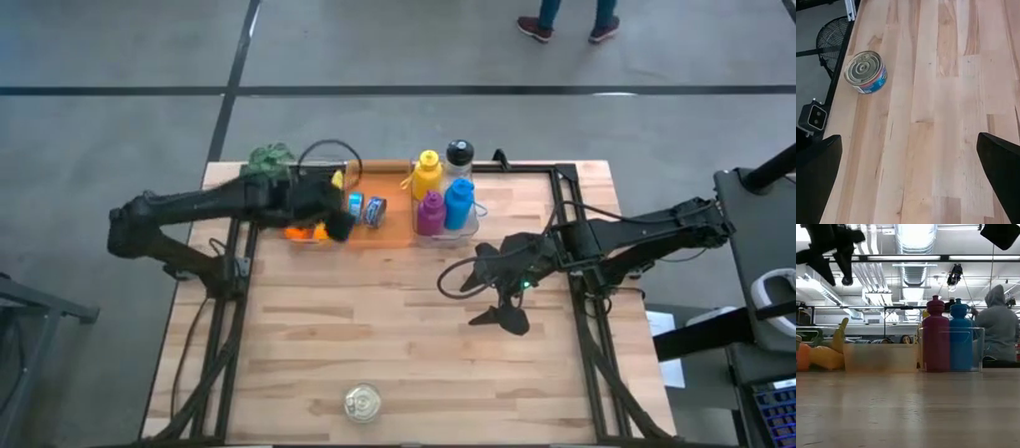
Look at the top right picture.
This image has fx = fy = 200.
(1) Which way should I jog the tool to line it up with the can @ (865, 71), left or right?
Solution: left
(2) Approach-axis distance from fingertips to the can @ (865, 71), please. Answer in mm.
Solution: 320
